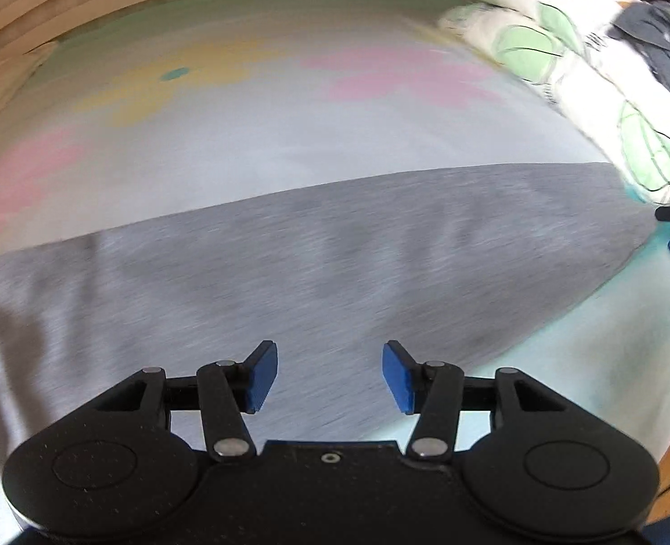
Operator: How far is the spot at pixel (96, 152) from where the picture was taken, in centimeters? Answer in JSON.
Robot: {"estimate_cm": 28.5}
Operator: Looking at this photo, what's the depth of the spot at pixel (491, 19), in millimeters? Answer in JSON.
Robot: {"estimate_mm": 447}
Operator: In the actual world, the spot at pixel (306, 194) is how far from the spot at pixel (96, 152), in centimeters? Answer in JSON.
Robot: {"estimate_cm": 25.8}
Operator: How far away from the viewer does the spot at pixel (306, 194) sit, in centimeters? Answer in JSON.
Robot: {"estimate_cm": 23.9}
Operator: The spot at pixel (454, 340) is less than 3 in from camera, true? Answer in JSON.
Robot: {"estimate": false}
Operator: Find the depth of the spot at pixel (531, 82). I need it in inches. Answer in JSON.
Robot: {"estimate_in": 17.0}
